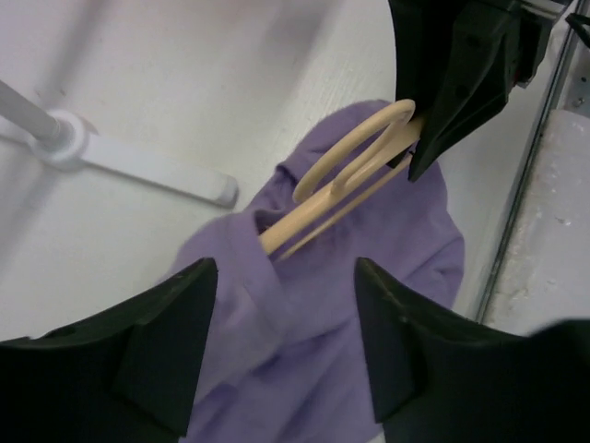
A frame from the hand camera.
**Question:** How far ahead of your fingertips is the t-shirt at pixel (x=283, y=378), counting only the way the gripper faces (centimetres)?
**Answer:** 0.9 cm

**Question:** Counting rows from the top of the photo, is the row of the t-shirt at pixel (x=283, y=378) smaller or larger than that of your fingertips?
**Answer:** larger

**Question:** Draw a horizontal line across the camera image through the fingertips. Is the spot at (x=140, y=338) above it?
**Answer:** no

